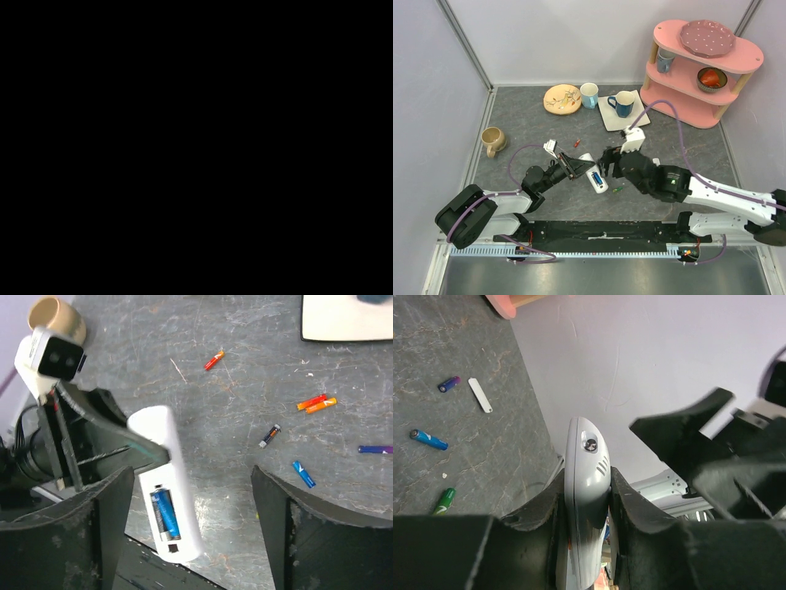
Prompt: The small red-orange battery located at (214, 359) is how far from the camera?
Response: The z-distance from the camera to the small red-orange battery located at (214, 359) is 43.0cm.

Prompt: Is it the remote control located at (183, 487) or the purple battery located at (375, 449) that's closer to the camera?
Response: Comparing the remote control located at (183, 487) and the purple battery located at (375, 449), the smaller distance from the camera belongs to the remote control.

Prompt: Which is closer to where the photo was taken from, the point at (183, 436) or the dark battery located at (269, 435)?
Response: Of the point at (183, 436) and the dark battery located at (269, 435), the one in front from the camera's view is the dark battery located at (269, 435).

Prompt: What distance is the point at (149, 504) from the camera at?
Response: The distance between the camera and the point at (149, 504) comes out to 21.6cm.

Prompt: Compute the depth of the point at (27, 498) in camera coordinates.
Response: The point at (27, 498) sits 28.5cm from the camera.

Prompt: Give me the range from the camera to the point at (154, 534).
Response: The estimated depth of the point at (154, 534) from the camera is 21.6cm.

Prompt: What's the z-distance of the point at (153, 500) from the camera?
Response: Relative to the camera, the point at (153, 500) sits at a depth of 21.3cm.

